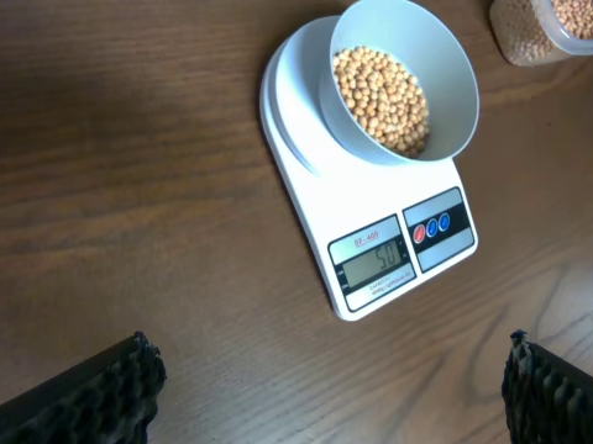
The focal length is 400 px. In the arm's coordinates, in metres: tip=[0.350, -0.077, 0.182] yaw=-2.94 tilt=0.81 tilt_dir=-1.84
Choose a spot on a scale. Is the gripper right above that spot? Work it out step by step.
Scale: pixel (384, 215)
Where the gripper would land: (207, 336)
Offset right in the image ≈ 0.123 m
Offset up in the image ≈ 0.093 m
Image right, in the arm's axes = (cos(yaw), sin(yaw)) = (cos(-2.94), sin(-2.94)) = (-0.980, -0.200)
Image up, in the arm's axes = (-sin(yaw), cos(yaw)) = (0.200, -0.980)
Move = offset right × image right + offset up × image up = 0.123 × (-0.980, -0.200) + 0.093 × (0.200, -0.980) = (-0.102, -0.116) m
New position = tip + move = (0.350, -0.077) + (-0.102, -0.116) = (0.248, -0.193) m
Distance to move = √((-0.102)² + (-0.116)²) = 0.154 m
Lined up (within 0.02 m)? 0.154 ≥ 0.02, so no
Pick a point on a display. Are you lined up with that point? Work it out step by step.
Display: pixel (381, 258)
Where the gripper would land: (207, 336)
Offset right in the image ≈ 0.122 m
Offset up in the image ≈ 0.059 m
Image right, in the arm's axes = (cos(yaw), sin(yaw)) = (cos(-2.94), sin(-2.94)) = (-0.980, -0.200)
Image up, in the arm's axes = (-sin(yaw), cos(yaw)) = (0.200, -0.980)
Move = offset right × image right + offset up × image up = 0.122 × (-0.980, -0.200) + 0.059 × (0.200, -0.980) = (-0.108, -0.082) m
New position = tip + move = (0.350, -0.077) + (-0.108, -0.082) = (0.242, -0.159) m
Distance to move = √((-0.108)² + (-0.082)²) = 0.136 m
Lined up (within 0.02 m)? 0.136 ≥ 0.02, so no
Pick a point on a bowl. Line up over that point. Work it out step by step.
Bowl: pixel (392, 26)
Where the gripper would land: (207, 336)
Offset right in the image ≈ 0.102 m
Offset up in the image ≈ 0.224 m
Image right, in the arm's axes = (cos(yaw), sin(yaw)) = (cos(-2.94), sin(-2.94)) = (-0.980, -0.200)
Image up, in the arm's axes = (-sin(yaw), cos(yaw)) = (0.200, -0.980)
Move = offset right × image right + offset up × image up = 0.102 × (-0.980, -0.200) + 0.224 × (0.200, -0.980) = (-0.055, -0.240) m
New position = tip + move = (0.350, -0.077) + (-0.055, -0.240) = (0.295, -0.317) m
Distance to move = √((-0.055)² + (-0.240)²) = 0.246 m
Lined up before moving (within 0.02 m)? 0.246 ≥ 0.02, so no
